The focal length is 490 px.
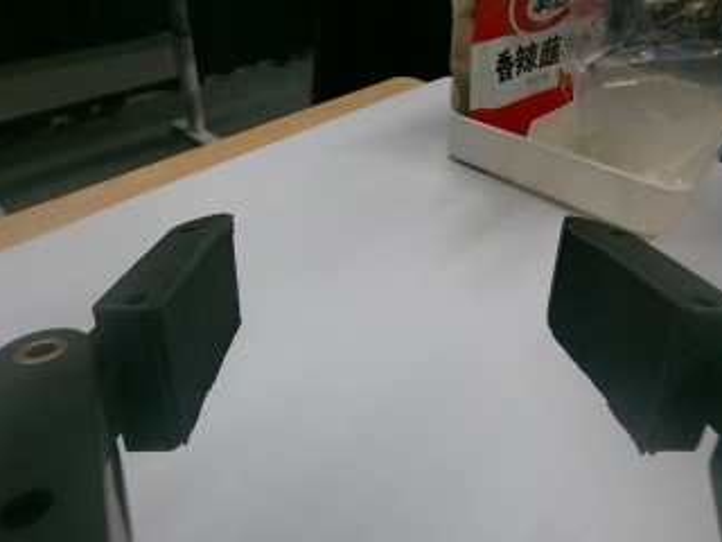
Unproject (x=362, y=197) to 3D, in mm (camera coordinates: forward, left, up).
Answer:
(430, -1, 64)

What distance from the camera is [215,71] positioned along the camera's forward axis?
2360 millimetres

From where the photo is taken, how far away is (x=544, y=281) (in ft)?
1.168

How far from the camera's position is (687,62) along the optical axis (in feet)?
1.225

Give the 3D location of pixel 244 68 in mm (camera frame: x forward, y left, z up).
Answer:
(2485, 589, 1025)

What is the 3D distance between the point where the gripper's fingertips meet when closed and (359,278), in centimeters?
23.8

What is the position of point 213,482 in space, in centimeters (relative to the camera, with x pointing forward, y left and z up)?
(22.6, 6.8, -9.8)

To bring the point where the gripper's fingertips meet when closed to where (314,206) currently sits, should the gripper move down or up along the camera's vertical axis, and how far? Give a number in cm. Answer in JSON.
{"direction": "up", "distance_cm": 5.0}

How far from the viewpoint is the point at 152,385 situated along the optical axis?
0.250 feet

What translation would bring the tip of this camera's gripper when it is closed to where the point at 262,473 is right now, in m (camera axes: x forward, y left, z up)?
(0.124, 0.052, -0.100)

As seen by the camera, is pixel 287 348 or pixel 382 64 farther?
pixel 382 64

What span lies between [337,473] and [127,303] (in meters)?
0.186

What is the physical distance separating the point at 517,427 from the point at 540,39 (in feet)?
1.135

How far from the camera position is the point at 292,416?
25.6 cm

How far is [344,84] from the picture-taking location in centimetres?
159.5

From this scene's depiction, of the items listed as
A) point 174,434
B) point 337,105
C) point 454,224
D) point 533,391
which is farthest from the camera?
point 337,105

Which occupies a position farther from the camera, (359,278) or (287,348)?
(359,278)

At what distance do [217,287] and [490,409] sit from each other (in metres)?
0.210

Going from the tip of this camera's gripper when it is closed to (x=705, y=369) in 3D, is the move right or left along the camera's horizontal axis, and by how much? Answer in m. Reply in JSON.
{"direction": "right", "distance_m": 0.048}

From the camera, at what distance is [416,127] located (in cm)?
55.5

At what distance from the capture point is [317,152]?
1.619ft

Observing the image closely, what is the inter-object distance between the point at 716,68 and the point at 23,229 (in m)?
0.559

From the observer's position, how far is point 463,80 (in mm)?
440

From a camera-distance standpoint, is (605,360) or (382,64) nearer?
(605,360)

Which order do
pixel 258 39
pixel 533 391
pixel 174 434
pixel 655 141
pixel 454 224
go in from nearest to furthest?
pixel 174 434 < pixel 533 391 < pixel 454 224 < pixel 655 141 < pixel 258 39

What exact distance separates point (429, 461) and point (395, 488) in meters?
0.022

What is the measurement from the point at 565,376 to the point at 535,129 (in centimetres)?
24.7
